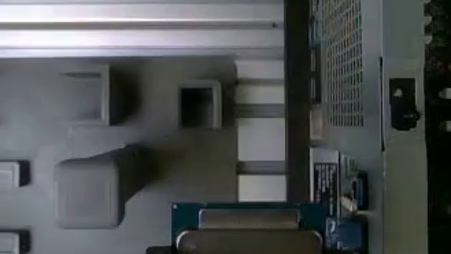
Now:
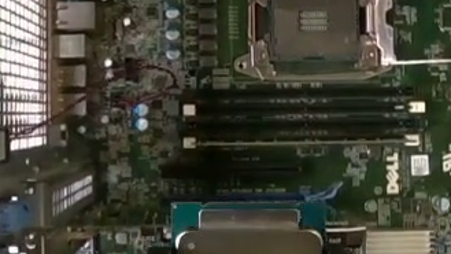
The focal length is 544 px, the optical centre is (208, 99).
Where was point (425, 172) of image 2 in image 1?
out of view
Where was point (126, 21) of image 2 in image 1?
hidden
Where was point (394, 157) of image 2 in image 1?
out of view
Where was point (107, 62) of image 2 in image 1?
hidden
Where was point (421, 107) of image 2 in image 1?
out of view
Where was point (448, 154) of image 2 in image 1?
out of view
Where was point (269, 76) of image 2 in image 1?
out of view
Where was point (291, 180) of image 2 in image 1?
out of view
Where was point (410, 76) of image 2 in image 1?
out of view
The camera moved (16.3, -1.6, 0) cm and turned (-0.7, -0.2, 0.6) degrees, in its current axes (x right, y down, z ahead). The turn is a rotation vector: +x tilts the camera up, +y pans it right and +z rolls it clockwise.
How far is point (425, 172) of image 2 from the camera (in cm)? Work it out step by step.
Match in image 1: out of view, so can't triangulate
Estimated depth ~ 35.0 cm
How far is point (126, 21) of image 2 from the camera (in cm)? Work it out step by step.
Match in image 1: hidden, so can't triangulate
Estimated depth ~ 34.2 cm
